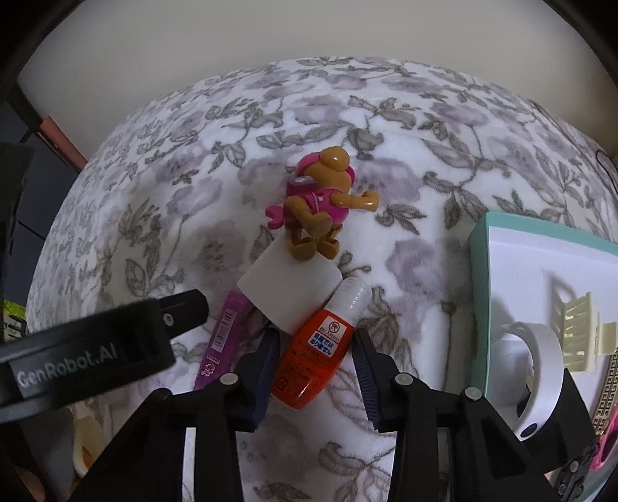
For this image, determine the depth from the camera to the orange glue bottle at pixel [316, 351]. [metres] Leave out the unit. 0.111
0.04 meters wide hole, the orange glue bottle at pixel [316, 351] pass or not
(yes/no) yes
